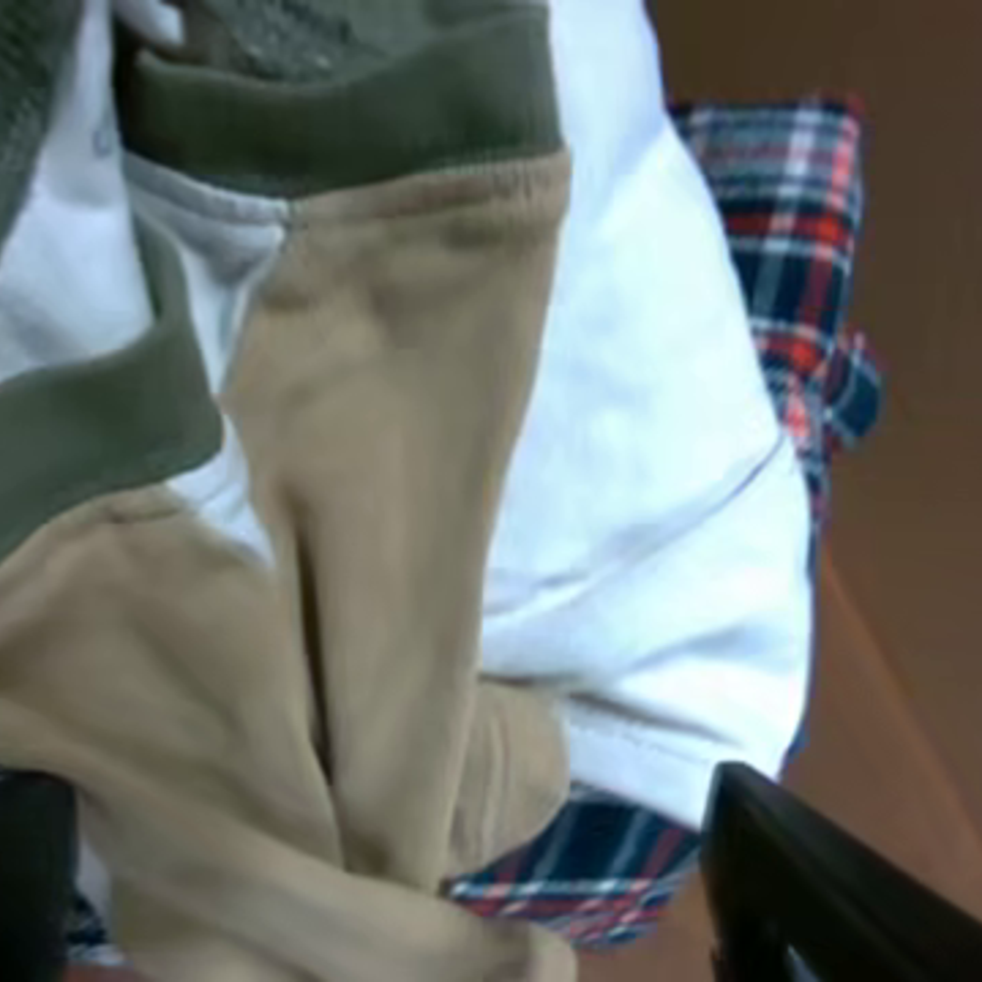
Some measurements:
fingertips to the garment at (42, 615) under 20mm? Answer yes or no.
No.

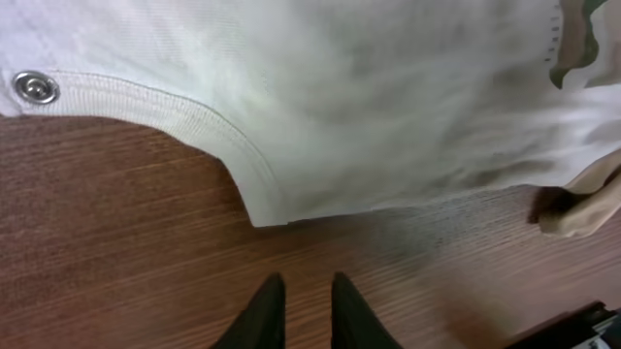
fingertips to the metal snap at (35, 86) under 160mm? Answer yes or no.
Yes.

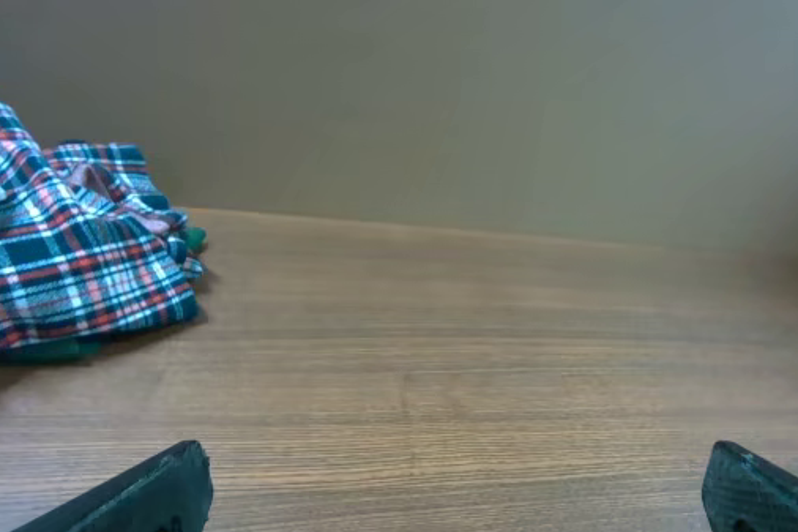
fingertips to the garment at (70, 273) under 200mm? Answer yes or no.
No.

